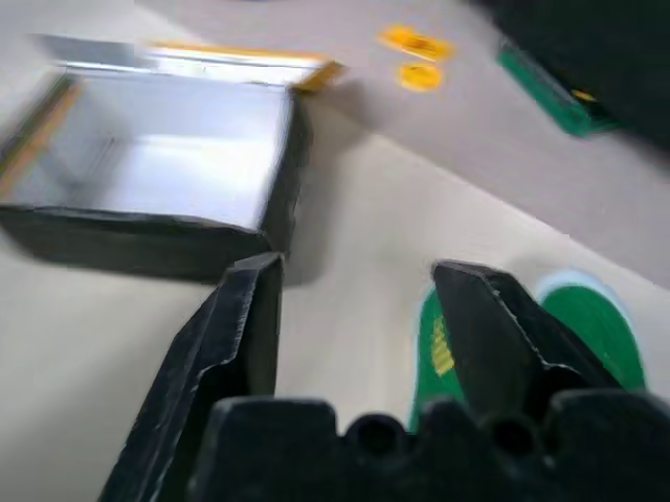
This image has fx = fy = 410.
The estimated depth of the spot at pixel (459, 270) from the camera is 9.3 centimetres.
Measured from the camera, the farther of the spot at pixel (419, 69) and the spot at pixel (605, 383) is the spot at pixel (419, 69).
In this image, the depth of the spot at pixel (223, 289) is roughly 7.4 centimetres.
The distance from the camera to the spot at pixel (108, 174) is 31.0 centimetres.
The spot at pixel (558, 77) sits 35.5 centimetres from the camera.
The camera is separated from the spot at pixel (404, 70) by 40.4 centimetres.
